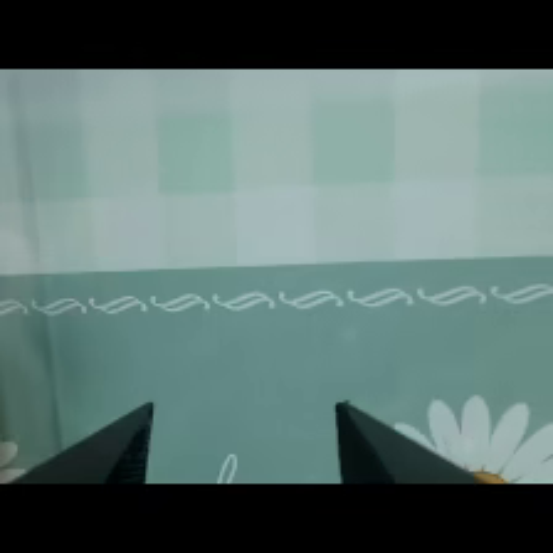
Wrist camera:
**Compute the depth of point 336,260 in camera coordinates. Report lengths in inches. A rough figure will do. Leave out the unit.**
12

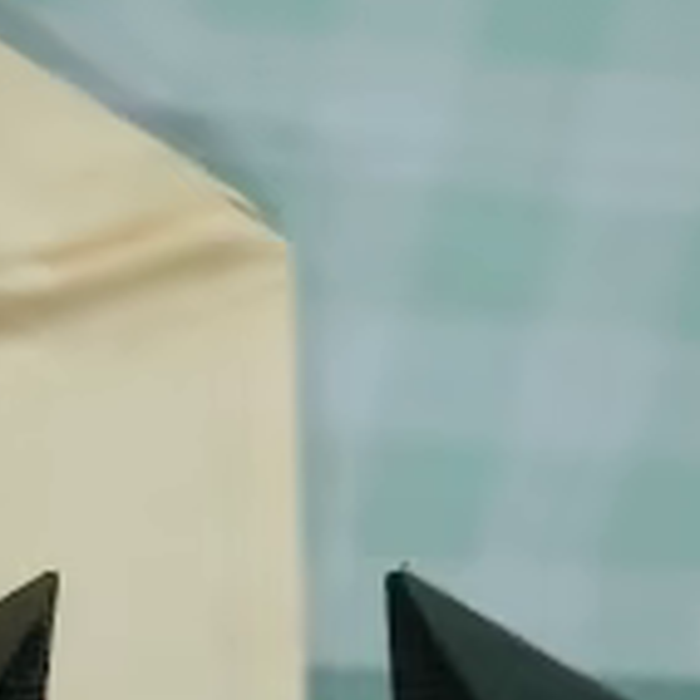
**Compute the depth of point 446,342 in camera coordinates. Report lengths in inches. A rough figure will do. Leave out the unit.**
14

